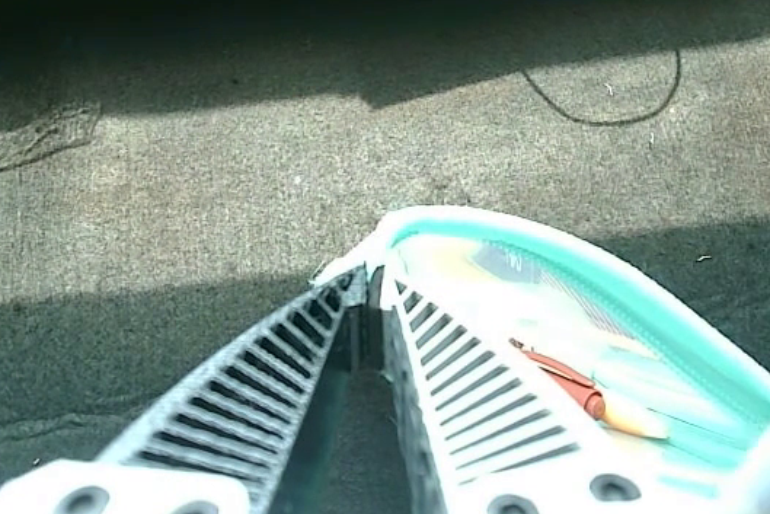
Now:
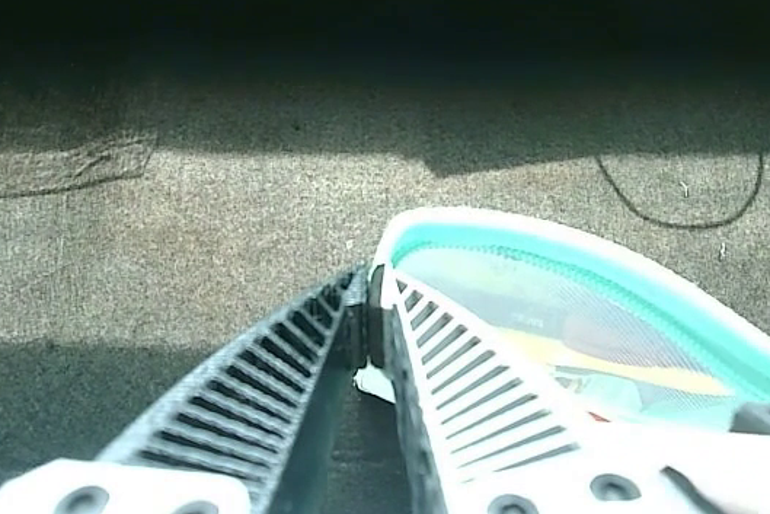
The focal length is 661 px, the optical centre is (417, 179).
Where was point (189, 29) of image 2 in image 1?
[124, 4]
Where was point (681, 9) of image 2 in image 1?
out of view
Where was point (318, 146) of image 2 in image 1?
[257, 96]
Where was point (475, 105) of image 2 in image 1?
[401, 40]
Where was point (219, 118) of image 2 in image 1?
[160, 80]
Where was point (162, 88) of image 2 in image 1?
[103, 59]
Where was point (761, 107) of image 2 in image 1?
[668, 8]
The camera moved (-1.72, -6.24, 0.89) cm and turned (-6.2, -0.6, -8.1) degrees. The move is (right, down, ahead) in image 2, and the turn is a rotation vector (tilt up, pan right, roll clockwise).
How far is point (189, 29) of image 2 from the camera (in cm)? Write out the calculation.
In image 1: (124, 4)
Lens distortion: small
Corrected for the turn = (124, 4) rotated by (6.2, 0.6, 8.1) degrees = (155, -115)
Shift in y = -115 − 29 = -144 px
Pixels from centre = -115 − 179 = -294 px
Depth = (focal length × move down − pixels from centre × move ahead) ÷ shift = (661 × (-6.24) − (-294) × 0.89) ÷ (-144) = (-4124.64 − (-261.66)) ÷ (-144) = -3862.98 ÷ (-144) = 26.8 cm
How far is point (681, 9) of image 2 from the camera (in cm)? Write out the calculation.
In image 1: out of view, so can't triangulate
Depth ≈ 28.7 cm
